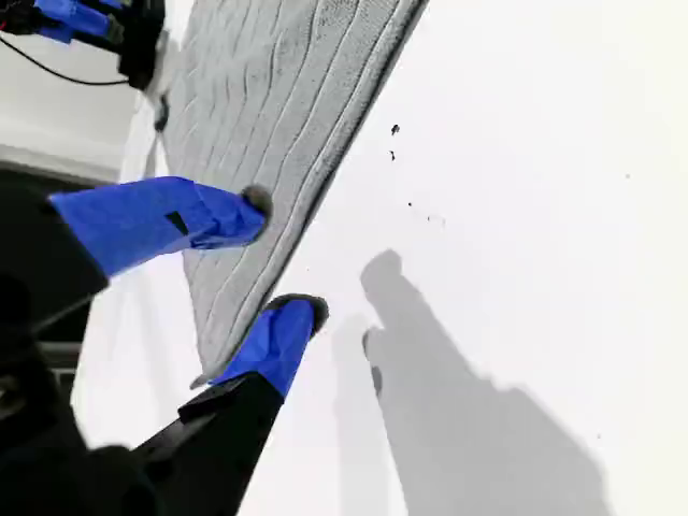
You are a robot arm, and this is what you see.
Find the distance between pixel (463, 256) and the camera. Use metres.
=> Pixel (463, 256) sits 0.130 m from the camera.
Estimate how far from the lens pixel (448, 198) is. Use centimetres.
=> From the lens, pixel (448, 198) is about 13.8 cm away.
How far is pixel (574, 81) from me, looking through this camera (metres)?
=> The range from the camera to pixel (574, 81) is 0.111 m.
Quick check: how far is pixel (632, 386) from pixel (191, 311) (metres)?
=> The estimated distance from pixel (191, 311) to pixel (632, 386) is 0.280 m.
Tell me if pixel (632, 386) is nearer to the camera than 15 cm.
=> Yes
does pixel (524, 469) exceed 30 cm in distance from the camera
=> No
